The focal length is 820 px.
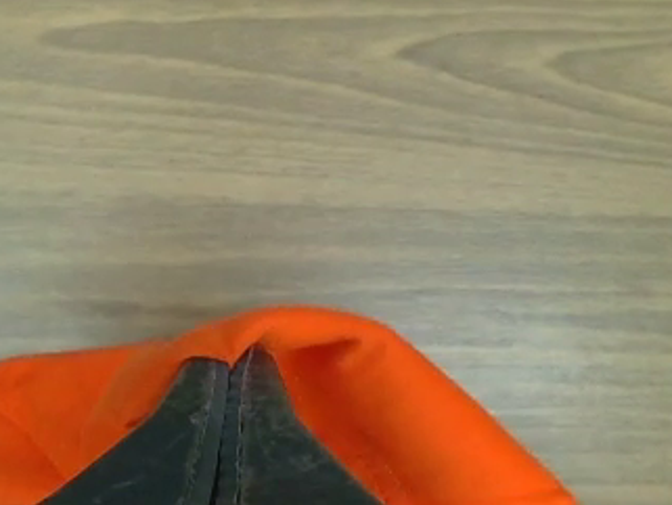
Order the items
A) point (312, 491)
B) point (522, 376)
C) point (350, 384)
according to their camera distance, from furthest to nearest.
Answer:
point (522, 376) > point (350, 384) > point (312, 491)

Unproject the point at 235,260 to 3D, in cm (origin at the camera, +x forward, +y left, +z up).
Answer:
(21.8, 2.7, -0.2)

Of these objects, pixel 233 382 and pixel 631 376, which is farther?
pixel 631 376

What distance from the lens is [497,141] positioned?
0.784 feet

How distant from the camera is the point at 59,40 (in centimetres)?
21.3

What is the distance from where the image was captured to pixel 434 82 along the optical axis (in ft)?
0.775

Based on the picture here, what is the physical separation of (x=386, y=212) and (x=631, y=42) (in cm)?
9.3

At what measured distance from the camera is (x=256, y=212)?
0.723ft

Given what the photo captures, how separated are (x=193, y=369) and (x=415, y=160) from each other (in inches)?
4.86

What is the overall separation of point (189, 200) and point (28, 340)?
0.055m

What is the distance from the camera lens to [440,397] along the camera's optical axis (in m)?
0.218

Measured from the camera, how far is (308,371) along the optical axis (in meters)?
0.212

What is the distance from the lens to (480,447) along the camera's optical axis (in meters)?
0.216

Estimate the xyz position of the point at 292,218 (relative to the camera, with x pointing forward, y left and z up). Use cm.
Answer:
(22.3, 1.2, 0.9)

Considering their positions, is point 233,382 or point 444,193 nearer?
point 233,382

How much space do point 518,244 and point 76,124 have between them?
0.414 ft

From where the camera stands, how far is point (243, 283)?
0.218 metres

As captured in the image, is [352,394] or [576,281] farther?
[576,281]

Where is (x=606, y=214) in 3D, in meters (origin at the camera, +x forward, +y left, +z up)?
(0.244, -0.078, 0.011)

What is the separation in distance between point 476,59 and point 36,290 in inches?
5.44

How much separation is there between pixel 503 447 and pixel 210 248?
9.4 centimetres

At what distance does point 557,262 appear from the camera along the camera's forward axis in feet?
0.785

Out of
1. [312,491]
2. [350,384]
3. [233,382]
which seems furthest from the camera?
[350,384]
